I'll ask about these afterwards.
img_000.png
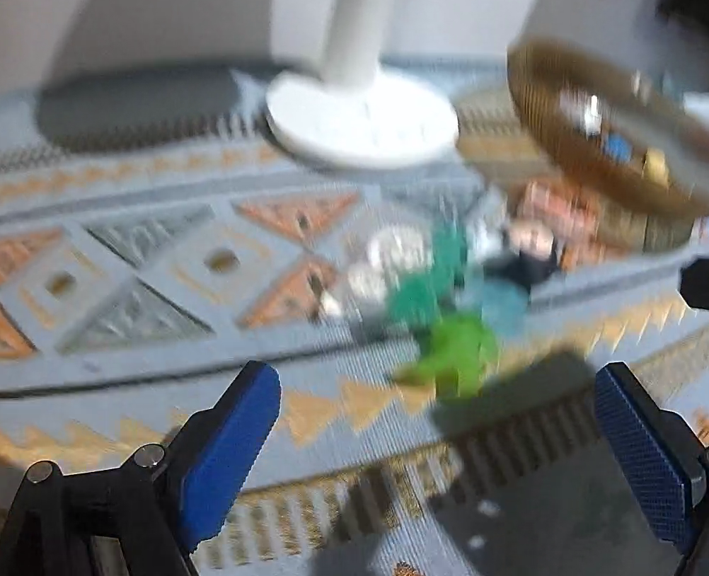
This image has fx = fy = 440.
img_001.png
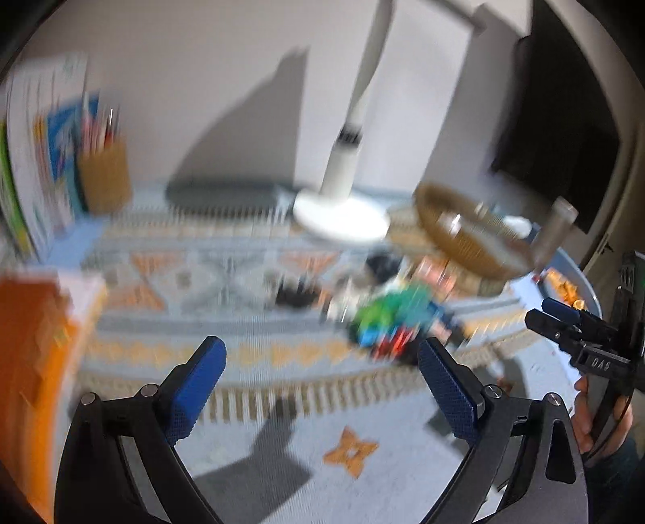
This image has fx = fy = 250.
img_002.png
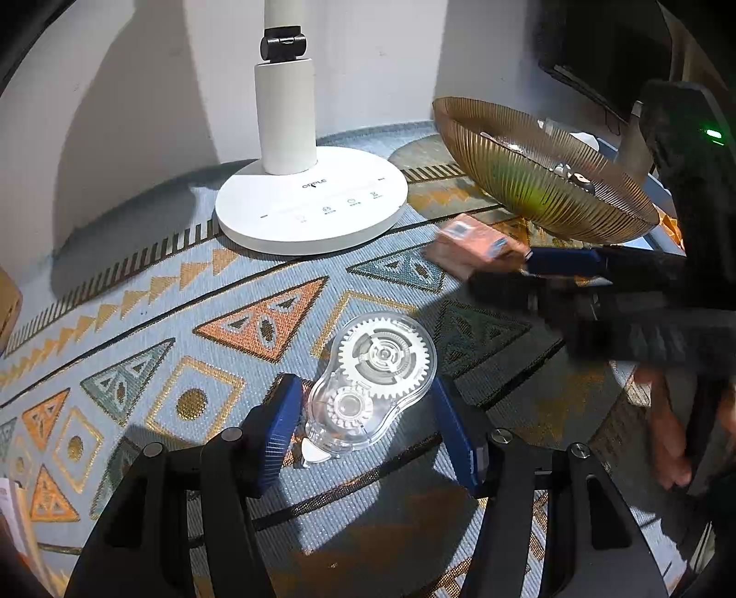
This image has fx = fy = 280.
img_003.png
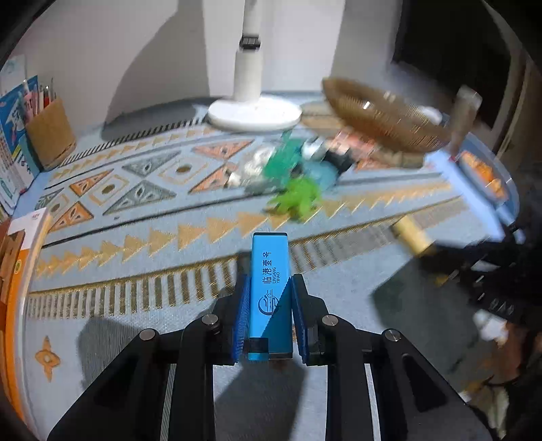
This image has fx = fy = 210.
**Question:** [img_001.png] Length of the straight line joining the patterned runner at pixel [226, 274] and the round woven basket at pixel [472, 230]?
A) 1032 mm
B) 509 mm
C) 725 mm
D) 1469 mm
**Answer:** B)

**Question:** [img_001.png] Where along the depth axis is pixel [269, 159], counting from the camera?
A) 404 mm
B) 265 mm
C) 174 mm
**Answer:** A)

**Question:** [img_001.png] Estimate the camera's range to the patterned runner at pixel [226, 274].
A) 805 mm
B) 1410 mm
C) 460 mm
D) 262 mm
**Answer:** D)

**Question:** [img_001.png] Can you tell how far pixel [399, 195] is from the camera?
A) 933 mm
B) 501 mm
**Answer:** B)

